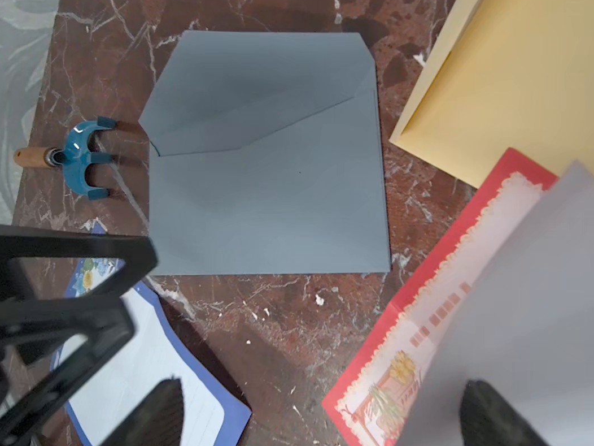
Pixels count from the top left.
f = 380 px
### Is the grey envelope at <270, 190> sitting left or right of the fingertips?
left

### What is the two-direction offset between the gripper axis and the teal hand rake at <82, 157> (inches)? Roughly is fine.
10 left, then 3 down

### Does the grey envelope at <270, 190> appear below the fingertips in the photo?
no

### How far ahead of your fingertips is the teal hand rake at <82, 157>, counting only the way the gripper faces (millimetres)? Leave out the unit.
295

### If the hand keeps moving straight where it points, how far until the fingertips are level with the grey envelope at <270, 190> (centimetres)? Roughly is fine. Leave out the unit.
16

